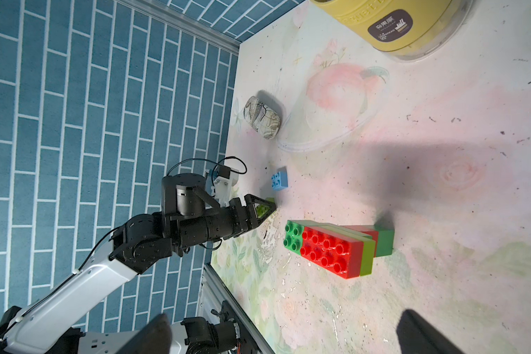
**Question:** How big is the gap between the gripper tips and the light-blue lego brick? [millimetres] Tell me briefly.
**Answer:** Estimated at 421 millimetres.

